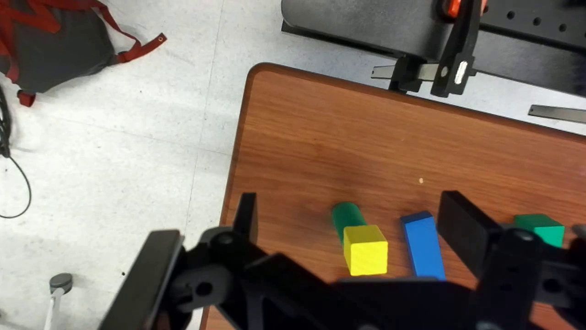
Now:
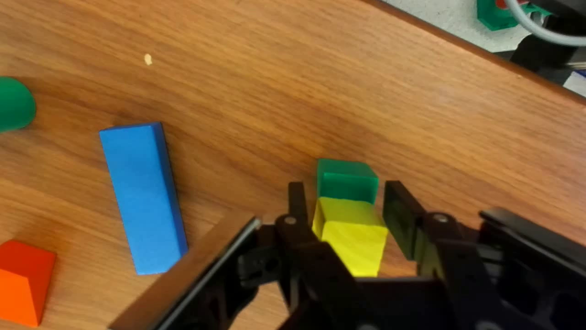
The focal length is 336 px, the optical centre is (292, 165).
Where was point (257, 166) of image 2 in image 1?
hidden
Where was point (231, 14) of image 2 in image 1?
[466, 151]
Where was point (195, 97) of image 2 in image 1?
hidden
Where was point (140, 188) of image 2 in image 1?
[426, 249]
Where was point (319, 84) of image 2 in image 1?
[514, 177]
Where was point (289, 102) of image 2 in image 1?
[497, 188]
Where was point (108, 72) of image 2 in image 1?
[399, 190]
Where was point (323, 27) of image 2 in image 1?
[516, 149]
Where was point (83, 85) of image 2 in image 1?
[384, 199]
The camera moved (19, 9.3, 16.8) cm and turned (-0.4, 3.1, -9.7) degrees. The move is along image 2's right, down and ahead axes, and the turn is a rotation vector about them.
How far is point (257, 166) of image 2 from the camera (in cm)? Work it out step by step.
Match in image 1: hidden, so can't triangulate
Depth ≈ 20.6 cm
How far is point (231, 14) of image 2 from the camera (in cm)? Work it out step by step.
Match in image 1: (466, 151)
Lens distortion: small
With the camera's turn undone = (466, 151) rotated by (0.4, -3.1, 9.7) degrees = (444, 176)
Disparity in x = 444 - 231 = 213 px
Pixels from centre = 444 - 292 = 152 px
Depth = (focal length * move right - pixels from centre * move ahead) / disparity = (336 * 19 - 152 * 16.8) / 213 = (6384 - 2553.6) / 213 = 3830.4 / 213 = 18.0 cm
